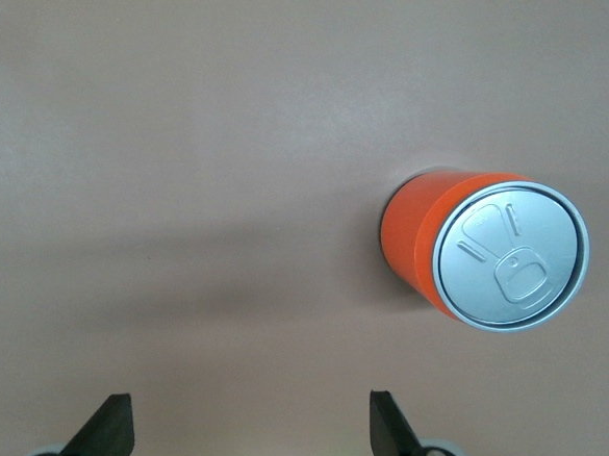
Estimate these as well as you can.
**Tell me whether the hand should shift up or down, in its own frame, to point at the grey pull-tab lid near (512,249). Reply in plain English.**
For pointing at the grey pull-tab lid near (512,249), the required vertical shift in the gripper frame is up.

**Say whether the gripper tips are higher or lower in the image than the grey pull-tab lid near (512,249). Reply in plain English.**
In the image, the gripper tips appear lower than the grey pull-tab lid near (512,249).

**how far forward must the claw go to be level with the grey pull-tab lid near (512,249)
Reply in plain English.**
The forward offset of the grey pull-tab lid near (512,249) from the gripper's fingertips along the approach axis is 26.2 cm.

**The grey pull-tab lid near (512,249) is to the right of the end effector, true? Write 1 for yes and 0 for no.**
1

